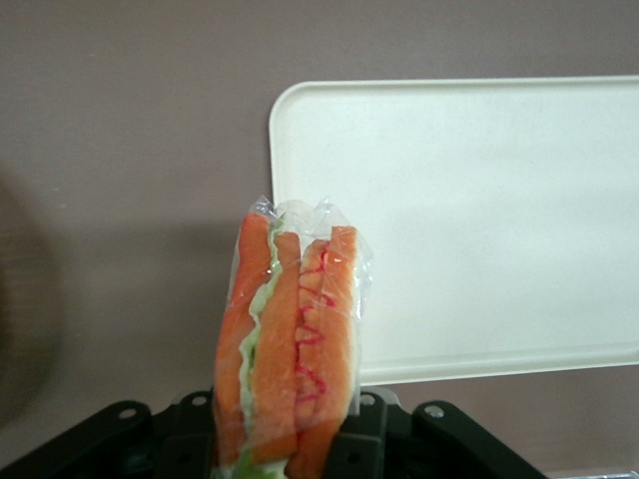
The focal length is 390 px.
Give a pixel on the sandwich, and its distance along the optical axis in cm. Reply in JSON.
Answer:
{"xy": [290, 349], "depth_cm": 10.8}

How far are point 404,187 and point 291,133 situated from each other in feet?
0.352

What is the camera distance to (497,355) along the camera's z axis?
376 mm

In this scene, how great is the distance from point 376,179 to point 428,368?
18.8 cm

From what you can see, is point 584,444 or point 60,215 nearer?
point 60,215

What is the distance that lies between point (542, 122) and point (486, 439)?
320 mm

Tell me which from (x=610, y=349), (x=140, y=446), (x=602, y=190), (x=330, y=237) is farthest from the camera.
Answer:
(x=610, y=349)

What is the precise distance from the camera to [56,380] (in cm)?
34.8

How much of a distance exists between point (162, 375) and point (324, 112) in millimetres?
277

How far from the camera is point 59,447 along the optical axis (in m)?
0.095

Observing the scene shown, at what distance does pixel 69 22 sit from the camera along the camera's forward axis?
0.959ft

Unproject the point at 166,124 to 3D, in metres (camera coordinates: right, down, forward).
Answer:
(-0.126, -0.098, 0.312)

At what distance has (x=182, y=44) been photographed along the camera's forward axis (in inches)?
11.86

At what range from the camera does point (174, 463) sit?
8.4 centimetres

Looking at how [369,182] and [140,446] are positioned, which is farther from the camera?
[369,182]

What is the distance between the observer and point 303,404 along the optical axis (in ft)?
0.316

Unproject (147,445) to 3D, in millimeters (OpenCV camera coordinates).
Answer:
(-48, 55, 104)

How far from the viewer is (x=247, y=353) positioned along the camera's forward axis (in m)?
0.111
